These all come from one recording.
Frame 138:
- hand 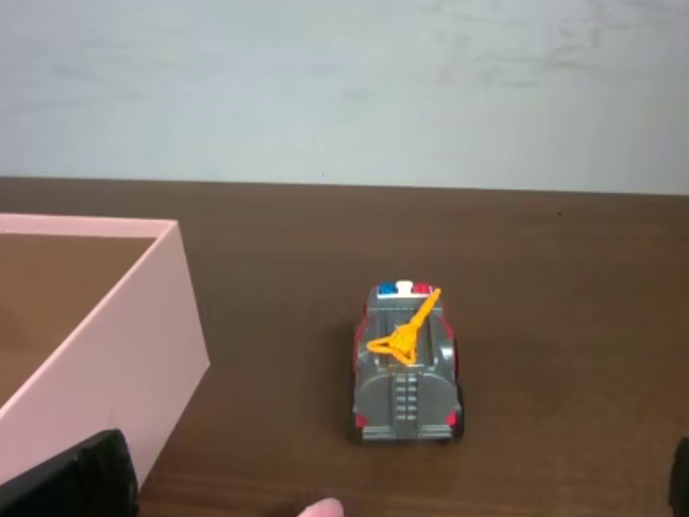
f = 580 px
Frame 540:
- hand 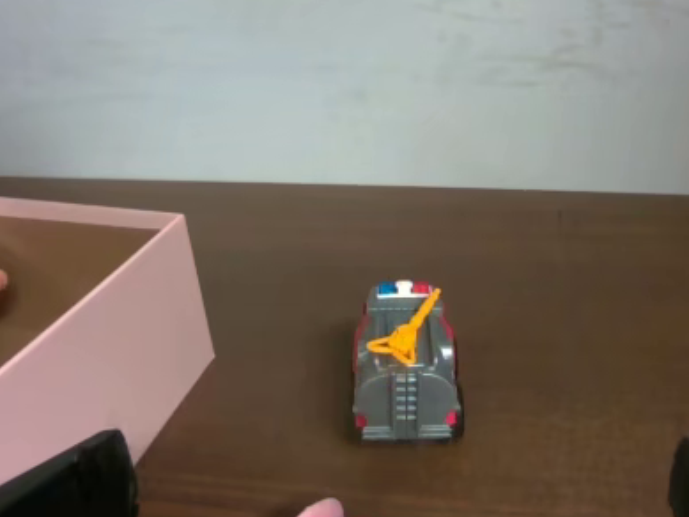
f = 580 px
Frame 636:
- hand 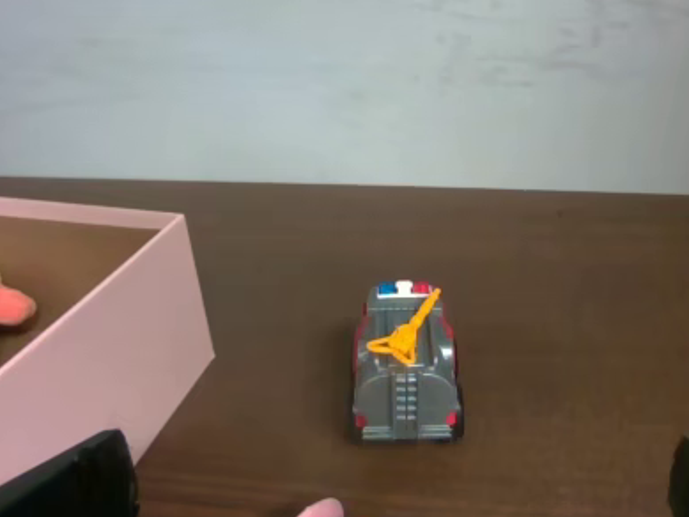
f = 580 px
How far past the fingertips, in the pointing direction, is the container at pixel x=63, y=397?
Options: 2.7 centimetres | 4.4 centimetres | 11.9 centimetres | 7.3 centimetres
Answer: 11.9 centimetres
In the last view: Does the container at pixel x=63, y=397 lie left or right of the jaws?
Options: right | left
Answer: left
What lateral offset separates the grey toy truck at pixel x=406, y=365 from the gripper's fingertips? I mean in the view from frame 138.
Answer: left: 0.2 centimetres
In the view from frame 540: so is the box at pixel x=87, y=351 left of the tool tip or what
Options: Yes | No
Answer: Yes
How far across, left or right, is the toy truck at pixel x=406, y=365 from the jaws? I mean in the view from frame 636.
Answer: left: 0.2 centimetres
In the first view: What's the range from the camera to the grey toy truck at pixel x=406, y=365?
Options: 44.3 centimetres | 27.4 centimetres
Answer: 27.4 centimetres
